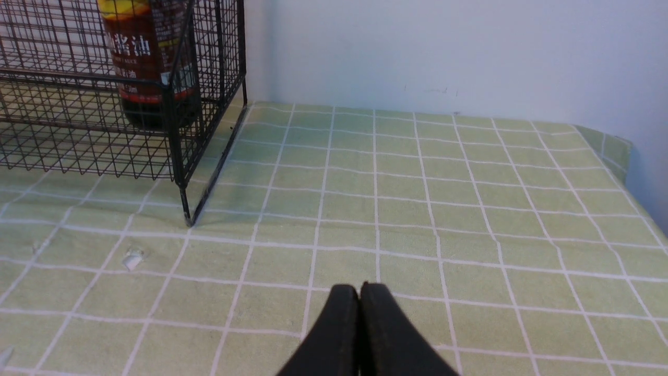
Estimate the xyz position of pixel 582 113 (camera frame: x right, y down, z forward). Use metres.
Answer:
(0.296, -0.104, 0.590)

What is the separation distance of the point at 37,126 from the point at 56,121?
0.019 metres

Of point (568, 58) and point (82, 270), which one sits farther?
point (568, 58)

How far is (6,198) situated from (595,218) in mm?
513

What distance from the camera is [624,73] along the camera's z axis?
557mm

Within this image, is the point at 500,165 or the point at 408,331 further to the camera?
the point at 500,165

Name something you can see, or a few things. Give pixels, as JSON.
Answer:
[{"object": "rack", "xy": [178, 130]}]

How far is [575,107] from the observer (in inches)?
23.05

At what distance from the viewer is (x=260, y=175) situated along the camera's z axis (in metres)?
0.455

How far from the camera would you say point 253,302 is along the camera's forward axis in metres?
0.326

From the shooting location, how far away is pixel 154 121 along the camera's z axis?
419 mm

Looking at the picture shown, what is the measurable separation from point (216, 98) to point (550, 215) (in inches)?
13.44

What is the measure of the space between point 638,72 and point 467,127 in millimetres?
205

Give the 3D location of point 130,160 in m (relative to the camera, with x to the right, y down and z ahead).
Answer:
(-0.198, -0.034, 0.442)

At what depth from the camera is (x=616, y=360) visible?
0.303m

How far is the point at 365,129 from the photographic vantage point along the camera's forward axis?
0.550m

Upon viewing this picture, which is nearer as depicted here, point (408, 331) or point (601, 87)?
point (408, 331)

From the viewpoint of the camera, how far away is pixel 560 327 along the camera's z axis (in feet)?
1.058
